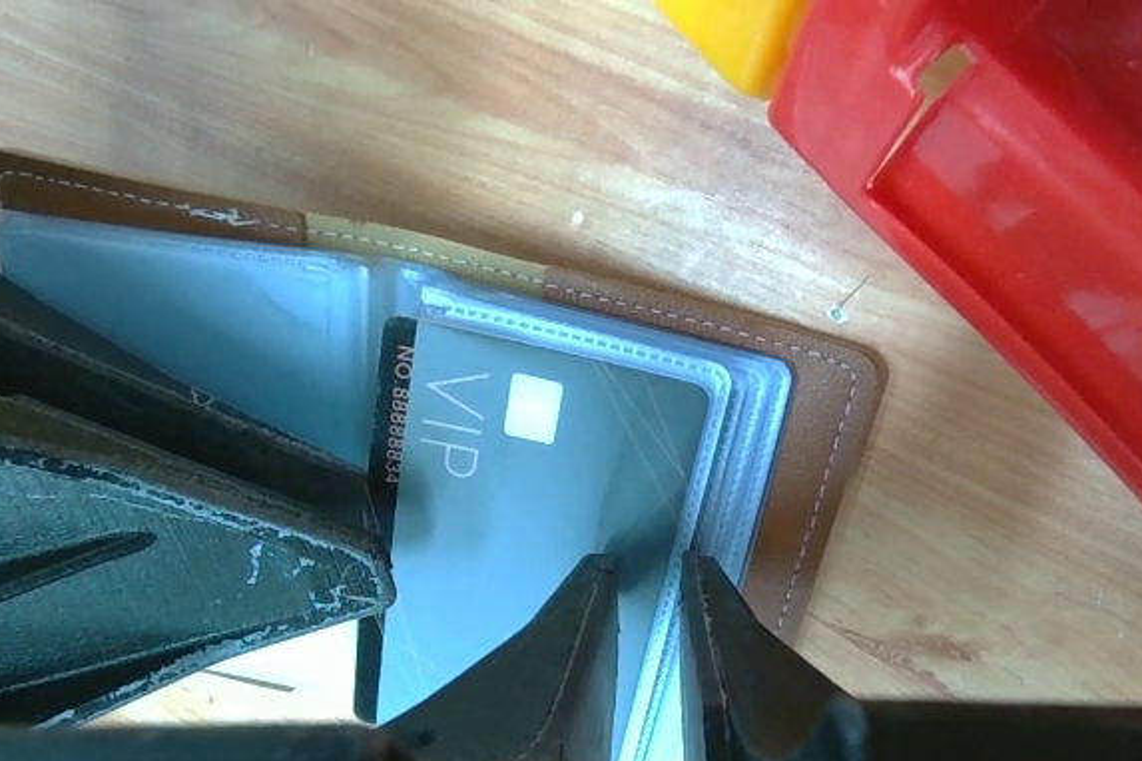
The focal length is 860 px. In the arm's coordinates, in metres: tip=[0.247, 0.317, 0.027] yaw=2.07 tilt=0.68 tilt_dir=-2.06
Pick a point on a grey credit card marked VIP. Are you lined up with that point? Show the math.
Grey credit card marked VIP: at (539, 439)
Spot straight below the gripper: (621, 567)
Error right in the picture ≈ -0.015 m
Error up in the picture ≈ 0.023 m
Picture right, in the arm's axes = (cos(yaw), sin(yaw)) = (cos(2.07), sin(2.07)) = (-0.479, 0.878)
Picture up, in the arm's axes = (-sin(yaw), cos(yaw)) = (-0.878, -0.479)
Move = error right × picture right + error up × picture up = -0.015 × (-0.479, 0.878) + 0.023 × (-0.878, -0.479) = (-0.013, -0.024) m
New position = tip + move = (0.247, 0.317) + (-0.013, -0.024) = (0.234, 0.293) m
Length of the move = √((-0.013)² + (-0.024)²) = 0.027 m
Lined up (within 0.02 m)? 0.027 ≥ 0.02, so no
